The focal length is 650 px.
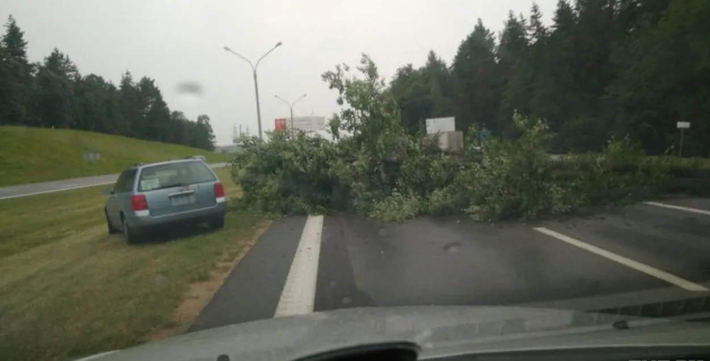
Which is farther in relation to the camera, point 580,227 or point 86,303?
point 580,227

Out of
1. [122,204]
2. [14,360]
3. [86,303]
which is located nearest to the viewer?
[14,360]

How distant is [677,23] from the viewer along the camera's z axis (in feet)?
50.8

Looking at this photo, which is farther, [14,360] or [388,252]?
[388,252]

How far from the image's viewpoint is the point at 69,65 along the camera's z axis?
16.1 metres

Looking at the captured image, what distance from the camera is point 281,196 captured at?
14234 mm

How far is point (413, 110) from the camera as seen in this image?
1454 cm

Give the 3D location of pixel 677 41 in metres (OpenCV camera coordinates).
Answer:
(7.47, -3.22, 14.98)

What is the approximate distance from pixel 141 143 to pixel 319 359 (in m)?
13.6

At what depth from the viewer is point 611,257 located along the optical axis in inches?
316

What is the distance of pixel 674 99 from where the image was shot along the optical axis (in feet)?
46.8

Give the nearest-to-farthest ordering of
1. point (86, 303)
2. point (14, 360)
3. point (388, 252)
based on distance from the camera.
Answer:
point (14, 360), point (86, 303), point (388, 252)

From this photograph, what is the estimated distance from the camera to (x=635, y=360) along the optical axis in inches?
104

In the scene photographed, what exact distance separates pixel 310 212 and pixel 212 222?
2.69 metres

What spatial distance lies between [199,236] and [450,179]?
512 centimetres

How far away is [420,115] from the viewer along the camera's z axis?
14.6 m

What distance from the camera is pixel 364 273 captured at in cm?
782

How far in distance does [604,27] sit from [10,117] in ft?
46.8

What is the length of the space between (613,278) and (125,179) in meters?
8.40

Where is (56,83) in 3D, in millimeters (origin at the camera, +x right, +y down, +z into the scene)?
(-7233, -2340, 15703)

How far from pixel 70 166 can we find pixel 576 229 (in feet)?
38.6

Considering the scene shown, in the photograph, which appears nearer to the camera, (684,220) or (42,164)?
(684,220)

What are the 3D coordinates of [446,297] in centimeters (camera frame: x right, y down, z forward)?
(91, 117, 646)
